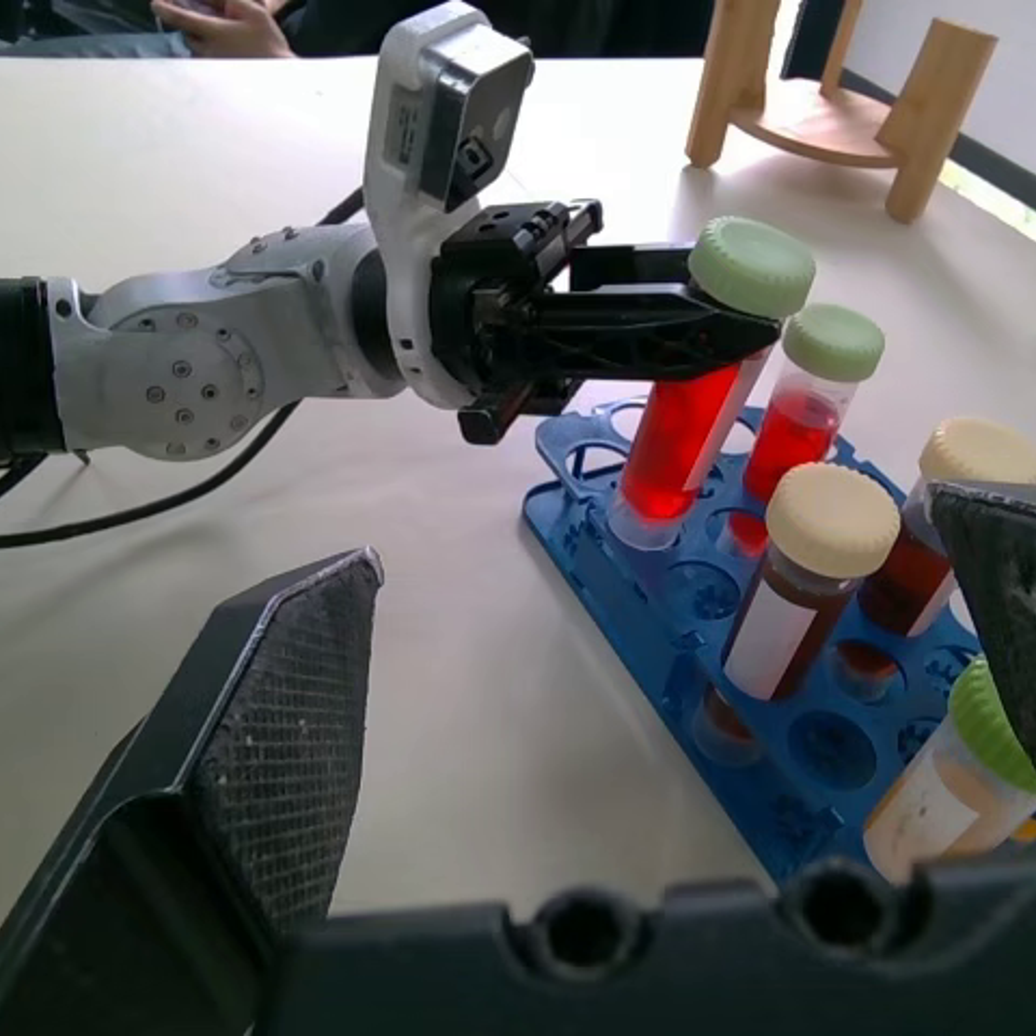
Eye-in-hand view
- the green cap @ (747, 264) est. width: 1.3 in
